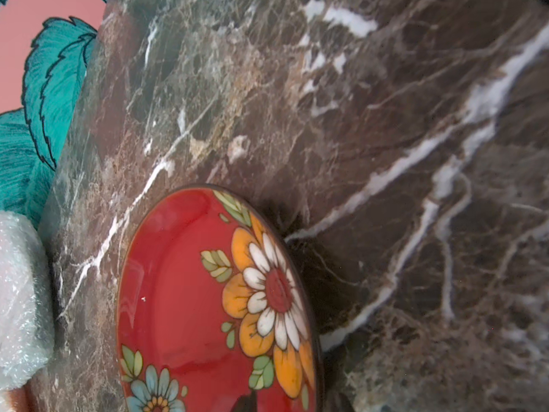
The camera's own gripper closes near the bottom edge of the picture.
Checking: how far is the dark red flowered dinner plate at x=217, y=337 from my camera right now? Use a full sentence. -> Judging by eye, the dark red flowered dinner plate at x=217, y=337 is 15.3 centimetres from the camera.
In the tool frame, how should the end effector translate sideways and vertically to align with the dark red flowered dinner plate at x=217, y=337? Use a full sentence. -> Aligning the claw with the dark red flowered dinner plate at x=217, y=337 in the end effector's frame takes 3.9 centimetres to the left and 2.1 centimetres down.
